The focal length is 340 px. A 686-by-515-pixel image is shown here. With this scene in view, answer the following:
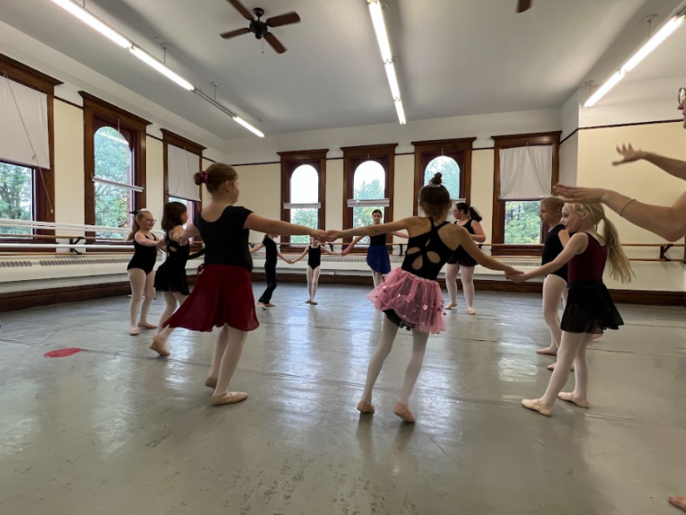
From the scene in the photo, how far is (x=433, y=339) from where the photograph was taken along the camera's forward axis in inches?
132

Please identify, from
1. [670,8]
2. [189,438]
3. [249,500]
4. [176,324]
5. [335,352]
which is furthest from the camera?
[670,8]

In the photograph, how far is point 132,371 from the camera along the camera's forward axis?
2.43 m

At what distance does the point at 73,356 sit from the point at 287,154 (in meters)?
7.62

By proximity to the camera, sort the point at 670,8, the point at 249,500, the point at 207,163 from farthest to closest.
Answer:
the point at 207,163
the point at 670,8
the point at 249,500

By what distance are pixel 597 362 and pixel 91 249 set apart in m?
7.43

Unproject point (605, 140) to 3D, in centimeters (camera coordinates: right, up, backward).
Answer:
(485, 216, -634)

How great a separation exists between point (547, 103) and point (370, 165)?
13.4 ft

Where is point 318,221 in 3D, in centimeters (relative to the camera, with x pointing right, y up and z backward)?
(-66, 98, -932)

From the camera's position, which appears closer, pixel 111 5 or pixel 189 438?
pixel 189 438

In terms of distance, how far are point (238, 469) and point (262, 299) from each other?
389cm

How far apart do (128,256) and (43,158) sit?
1.97 meters

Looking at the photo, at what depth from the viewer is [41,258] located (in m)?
5.06

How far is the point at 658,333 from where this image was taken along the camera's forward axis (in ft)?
12.5

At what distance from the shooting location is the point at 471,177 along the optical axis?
26.6ft

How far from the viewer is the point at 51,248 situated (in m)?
5.65

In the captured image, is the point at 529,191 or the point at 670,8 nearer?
the point at 670,8

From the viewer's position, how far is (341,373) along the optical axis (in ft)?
7.96

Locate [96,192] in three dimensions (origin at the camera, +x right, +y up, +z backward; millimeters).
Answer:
(-4558, 1197, -6383)

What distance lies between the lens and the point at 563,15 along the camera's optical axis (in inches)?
175

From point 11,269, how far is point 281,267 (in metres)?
5.42

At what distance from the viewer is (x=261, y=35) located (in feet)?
15.3

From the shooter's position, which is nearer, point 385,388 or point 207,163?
point 385,388
